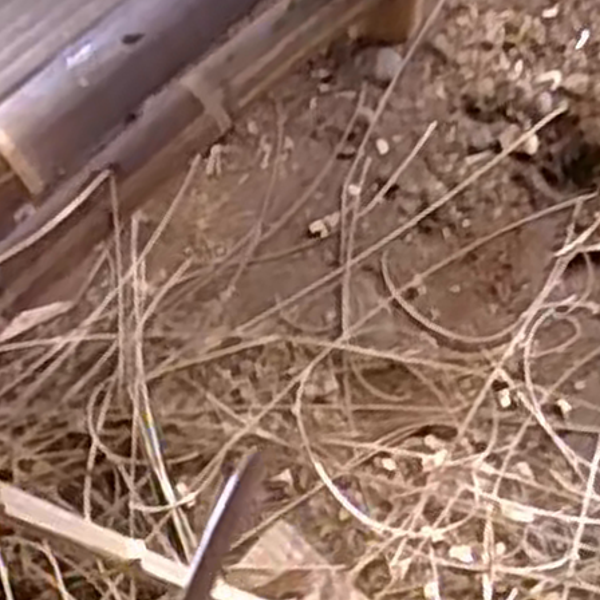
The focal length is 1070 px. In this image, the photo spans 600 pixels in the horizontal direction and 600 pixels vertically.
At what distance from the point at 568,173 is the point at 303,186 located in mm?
309

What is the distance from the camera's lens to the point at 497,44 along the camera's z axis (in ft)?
4.308

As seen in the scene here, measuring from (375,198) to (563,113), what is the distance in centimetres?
24.6

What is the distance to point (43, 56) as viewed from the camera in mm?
979

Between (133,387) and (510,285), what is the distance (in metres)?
0.434

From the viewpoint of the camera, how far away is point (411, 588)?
1089mm

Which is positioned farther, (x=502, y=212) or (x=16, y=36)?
(x=502, y=212)

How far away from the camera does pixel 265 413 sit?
3.804 feet

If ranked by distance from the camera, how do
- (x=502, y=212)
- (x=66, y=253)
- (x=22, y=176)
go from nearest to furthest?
(x=22, y=176), (x=66, y=253), (x=502, y=212)

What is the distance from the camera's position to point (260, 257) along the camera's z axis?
1235mm

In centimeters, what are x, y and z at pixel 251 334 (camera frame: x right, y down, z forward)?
(-5.3, 3.9, 119.7)

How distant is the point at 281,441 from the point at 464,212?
338 millimetres

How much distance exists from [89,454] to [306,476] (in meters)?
0.230

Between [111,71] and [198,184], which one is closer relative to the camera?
[111,71]

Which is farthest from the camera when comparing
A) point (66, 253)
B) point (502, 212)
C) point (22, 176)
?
point (502, 212)

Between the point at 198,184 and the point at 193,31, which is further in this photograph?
the point at 198,184

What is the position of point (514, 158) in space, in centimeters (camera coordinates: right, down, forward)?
(25.1, -16.4, 125.5)

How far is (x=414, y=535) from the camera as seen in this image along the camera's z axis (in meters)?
1.103

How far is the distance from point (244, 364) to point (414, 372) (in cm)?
18.6

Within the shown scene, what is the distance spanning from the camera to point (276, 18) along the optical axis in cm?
119.0

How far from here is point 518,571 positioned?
3.564 feet

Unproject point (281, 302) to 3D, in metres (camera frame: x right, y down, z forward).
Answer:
(-0.019, 0.004, 1.212)

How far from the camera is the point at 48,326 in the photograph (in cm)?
121.2
